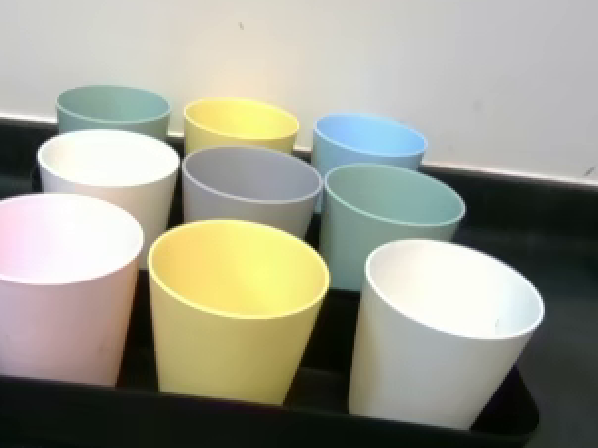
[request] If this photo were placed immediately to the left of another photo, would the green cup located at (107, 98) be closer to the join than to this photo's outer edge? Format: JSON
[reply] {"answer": "no"}
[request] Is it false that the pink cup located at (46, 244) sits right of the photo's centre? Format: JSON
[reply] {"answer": "yes"}
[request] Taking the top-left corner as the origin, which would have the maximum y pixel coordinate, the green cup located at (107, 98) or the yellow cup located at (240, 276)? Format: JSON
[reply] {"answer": "the yellow cup"}
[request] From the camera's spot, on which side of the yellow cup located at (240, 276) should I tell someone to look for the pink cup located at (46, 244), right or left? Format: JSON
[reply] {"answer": "left"}
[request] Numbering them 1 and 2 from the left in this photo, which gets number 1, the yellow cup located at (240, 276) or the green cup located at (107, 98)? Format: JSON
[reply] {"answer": "the green cup"}
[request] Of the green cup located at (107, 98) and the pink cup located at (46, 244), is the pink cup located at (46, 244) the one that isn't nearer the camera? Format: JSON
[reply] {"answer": "no"}
